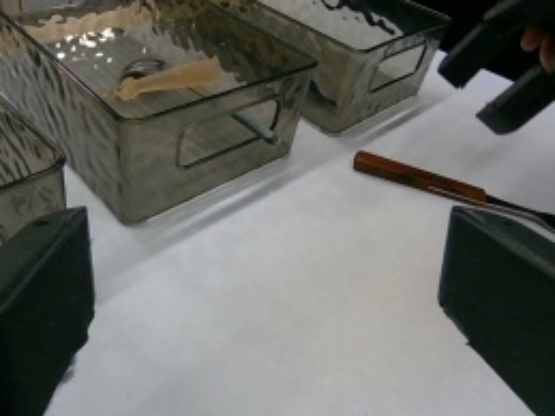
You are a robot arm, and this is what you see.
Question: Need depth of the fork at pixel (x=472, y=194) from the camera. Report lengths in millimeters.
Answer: Around 358 millimeters.

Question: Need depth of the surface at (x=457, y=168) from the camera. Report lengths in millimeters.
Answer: Around 396 millimeters.

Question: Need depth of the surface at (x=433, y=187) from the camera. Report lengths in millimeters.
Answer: Around 357 millimeters.

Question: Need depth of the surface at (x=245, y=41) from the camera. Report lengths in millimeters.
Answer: Around 353 millimeters.

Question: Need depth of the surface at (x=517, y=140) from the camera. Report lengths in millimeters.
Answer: Around 452 millimeters.

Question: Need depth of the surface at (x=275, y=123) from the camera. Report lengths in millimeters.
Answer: Around 318 millimeters.

